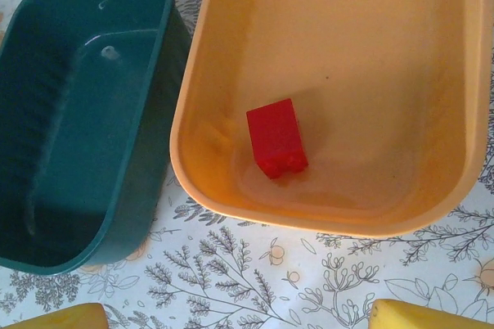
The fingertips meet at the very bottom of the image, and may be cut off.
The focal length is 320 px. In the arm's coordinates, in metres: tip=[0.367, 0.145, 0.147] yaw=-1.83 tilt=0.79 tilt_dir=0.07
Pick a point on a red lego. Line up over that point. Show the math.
Red lego: pixel (273, 123)
Going straight down, the gripper lands at: (299, 303)
Error right in the picture ≈ -0.002 m
Error up in the picture ≈ 0.114 m
Picture right, in the arm's axes = (cos(yaw), sin(yaw)) = (cos(-1.83), sin(-1.83)) = (-0.256, -0.967)
Picture up, in the arm's axes = (-sin(yaw), cos(yaw)) = (0.967, -0.256)
Move = error right × picture right + error up × picture up = -0.002 × (-0.256, -0.967) + 0.114 × (0.967, -0.256) = (0.111, -0.027) m
New position = tip + move = (0.367, 0.145) + (0.111, -0.027) = (0.478, 0.118) m
Distance to move = √(0.111² + (-0.027)²) = 0.114 m
Already lined up (within 0.02 m)? 0.114 ≥ 0.02, so no
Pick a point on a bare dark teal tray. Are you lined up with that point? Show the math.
Bare dark teal tray: pixel (73, 119)
Going straight down, the gripper lands at: (299, 303)
Error right in the picture ≈ -0.205 m
Error up in the picture ≈ 0.174 m
Picture right, in the arm's axes = (cos(yaw), sin(yaw)) = (cos(-1.83), sin(-1.83)) = (-0.256, -0.967)
Picture up, in the arm's axes = (-sin(yaw), cos(yaw)) = (0.967, -0.256)
Move = error right × picture right + error up × picture up = -0.205 × (-0.256, -0.967) + 0.174 × (0.967, -0.256) = (0.221, 0.154) m
New position = tip + move = (0.367, 0.145) + (0.221, 0.154) = (0.588, 0.299) m
Distance to move = √(0.221² + 0.154²) = 0.269 m
Lined up (within 0.02 m)? 0.269 ≥ 0.02, so no
